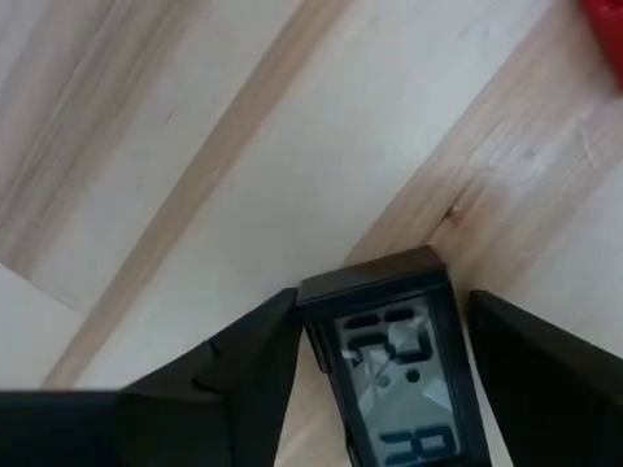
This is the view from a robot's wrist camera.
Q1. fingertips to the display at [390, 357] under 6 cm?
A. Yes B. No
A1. A. Yes

